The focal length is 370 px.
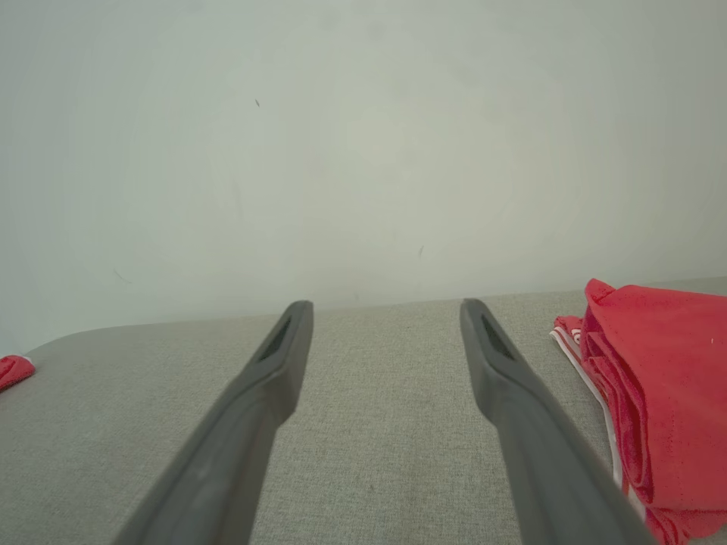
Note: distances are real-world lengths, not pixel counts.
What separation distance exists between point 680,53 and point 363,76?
1.156ft

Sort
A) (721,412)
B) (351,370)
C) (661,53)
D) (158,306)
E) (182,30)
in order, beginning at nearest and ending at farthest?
(721,412) → (351,370) → (661,53) → (182,30) → (158,306)

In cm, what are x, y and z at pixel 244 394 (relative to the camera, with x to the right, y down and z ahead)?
(-2.4, 2.5, 7.6)

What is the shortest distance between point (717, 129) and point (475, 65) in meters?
0.287

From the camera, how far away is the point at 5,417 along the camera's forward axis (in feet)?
1.143

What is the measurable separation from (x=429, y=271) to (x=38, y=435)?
1.512 feet

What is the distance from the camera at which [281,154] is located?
53.6 centimetres

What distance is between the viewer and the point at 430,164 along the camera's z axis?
19.18 inches

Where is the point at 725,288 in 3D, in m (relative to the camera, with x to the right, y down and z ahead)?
(0.353, 0.014, 0.319)

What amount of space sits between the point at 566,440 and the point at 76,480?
0.332 meters

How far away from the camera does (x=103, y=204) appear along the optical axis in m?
0.654

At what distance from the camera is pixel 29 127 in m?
0.630

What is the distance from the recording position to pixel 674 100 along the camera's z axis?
0.384 meters

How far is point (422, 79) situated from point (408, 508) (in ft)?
1.465

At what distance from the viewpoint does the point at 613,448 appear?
0.186m

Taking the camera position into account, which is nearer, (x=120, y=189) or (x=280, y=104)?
(x=280, y=104)

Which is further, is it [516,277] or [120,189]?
[120,189]

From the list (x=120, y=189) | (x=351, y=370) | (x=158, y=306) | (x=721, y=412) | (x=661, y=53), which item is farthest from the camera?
(x=158, y=306)

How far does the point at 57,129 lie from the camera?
61.7 cm

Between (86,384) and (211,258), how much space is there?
0.303m

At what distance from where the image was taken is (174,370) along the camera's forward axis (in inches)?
14.23

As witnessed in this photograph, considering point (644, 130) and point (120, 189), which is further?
point (120, 189)

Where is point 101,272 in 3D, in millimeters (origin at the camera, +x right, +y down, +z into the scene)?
(-485, 0, 721)
